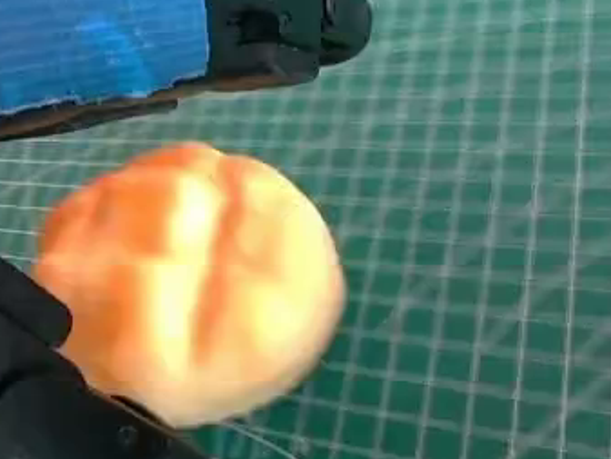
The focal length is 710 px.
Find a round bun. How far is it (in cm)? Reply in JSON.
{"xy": [189, 278], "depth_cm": 15.3}
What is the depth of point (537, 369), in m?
0.160
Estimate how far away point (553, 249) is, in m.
0.172
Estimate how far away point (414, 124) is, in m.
0.206
